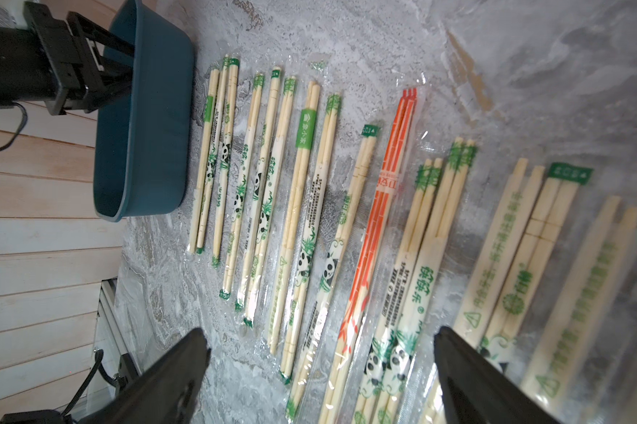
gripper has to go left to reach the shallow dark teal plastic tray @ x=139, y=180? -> Yes.
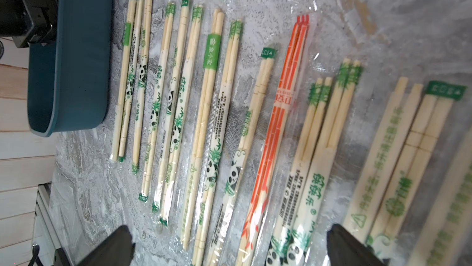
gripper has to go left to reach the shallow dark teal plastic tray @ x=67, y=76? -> Yes.
